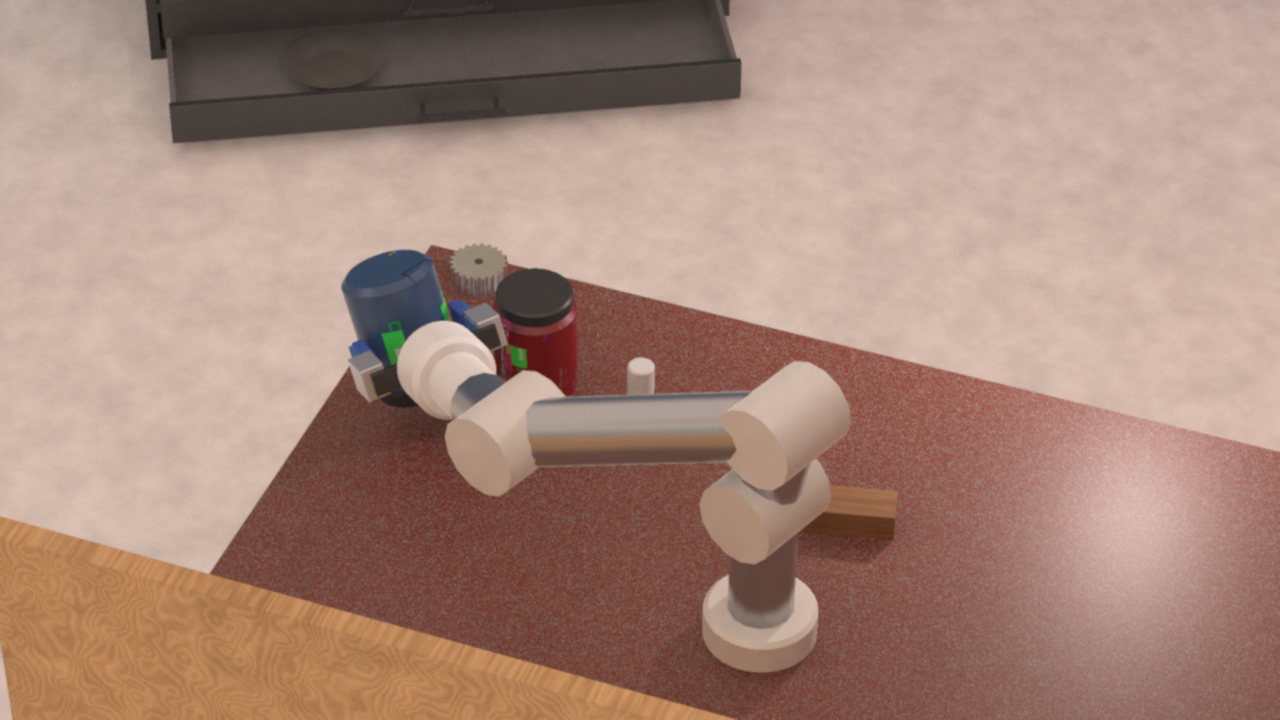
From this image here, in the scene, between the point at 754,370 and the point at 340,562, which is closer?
the point at 340,562

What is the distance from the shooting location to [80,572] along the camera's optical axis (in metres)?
2.538

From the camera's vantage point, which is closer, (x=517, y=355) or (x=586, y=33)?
(x=517, y=355)

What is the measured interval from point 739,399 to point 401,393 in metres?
0.426

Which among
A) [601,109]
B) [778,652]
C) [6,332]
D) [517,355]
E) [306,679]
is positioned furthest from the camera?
[601,109]

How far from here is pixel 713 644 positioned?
9.484ft

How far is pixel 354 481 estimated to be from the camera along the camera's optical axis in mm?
3063

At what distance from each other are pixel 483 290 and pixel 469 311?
0.229 meters

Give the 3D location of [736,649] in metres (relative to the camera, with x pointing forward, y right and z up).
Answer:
(2.872, 0.081, -0.242)

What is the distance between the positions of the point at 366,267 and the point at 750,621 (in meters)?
0.485

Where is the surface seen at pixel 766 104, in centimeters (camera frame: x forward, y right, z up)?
(501.2, 18.4, 37.2)

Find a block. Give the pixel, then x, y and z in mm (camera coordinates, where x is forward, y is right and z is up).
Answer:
[857, 513], at (3000, 190, -134)

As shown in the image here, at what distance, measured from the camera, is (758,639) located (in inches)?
112.93

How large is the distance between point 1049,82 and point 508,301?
7.013 ft

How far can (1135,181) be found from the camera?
4.880 metres

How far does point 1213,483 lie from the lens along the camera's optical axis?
307.2 cm

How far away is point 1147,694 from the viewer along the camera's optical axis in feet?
9.426

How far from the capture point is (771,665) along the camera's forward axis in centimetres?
287.8
